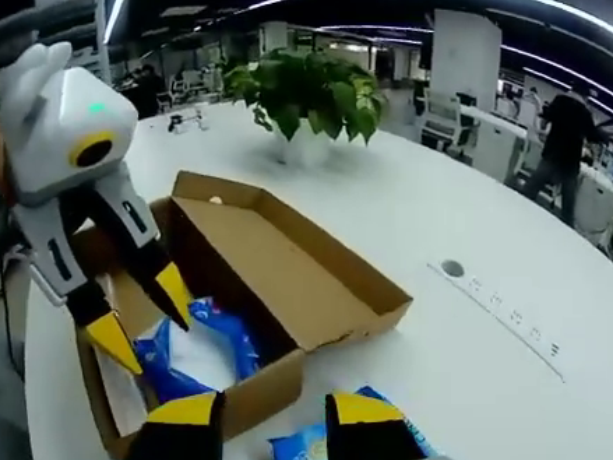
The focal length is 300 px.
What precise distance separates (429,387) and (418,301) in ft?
0.413

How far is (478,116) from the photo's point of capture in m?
2.519

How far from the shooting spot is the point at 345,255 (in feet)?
1.194

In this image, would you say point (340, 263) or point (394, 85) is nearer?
point (340, 263)

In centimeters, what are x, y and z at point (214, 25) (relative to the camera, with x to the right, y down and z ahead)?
(-182.8, -459.1, 512.8)

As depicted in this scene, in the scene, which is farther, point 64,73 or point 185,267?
point 185,267

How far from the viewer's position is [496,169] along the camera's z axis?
2.459 meters

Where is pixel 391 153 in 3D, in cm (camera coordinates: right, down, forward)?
(26.9, -24.4, 88.0)

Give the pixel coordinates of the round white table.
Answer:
[522,397]

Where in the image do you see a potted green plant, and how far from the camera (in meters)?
[307, 97], 0.583 meters

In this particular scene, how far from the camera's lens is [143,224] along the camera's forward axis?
0.597 feet

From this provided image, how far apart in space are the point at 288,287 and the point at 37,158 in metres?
0.235

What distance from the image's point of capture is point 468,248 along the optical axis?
1.544 ft

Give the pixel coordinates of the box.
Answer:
(299, 278)

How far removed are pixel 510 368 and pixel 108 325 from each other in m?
0.406

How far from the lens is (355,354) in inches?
11.27

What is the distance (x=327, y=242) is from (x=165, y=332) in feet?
0.750

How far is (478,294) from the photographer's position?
37.2 cm

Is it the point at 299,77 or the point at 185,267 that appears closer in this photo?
the point at 185,267

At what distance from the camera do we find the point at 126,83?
4.658m
